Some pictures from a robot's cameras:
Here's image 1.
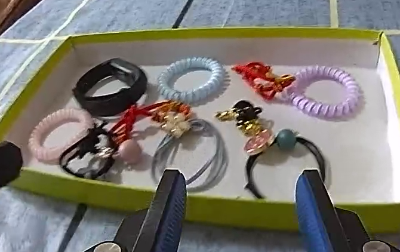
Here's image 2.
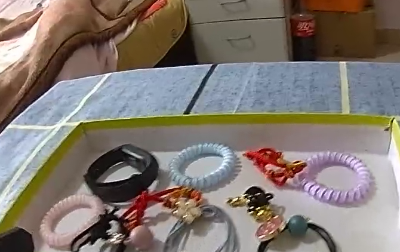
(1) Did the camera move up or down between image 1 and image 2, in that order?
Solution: Up.
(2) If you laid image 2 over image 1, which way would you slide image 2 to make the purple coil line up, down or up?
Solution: Up.
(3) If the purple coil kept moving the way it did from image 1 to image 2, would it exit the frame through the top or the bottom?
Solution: The bottom.
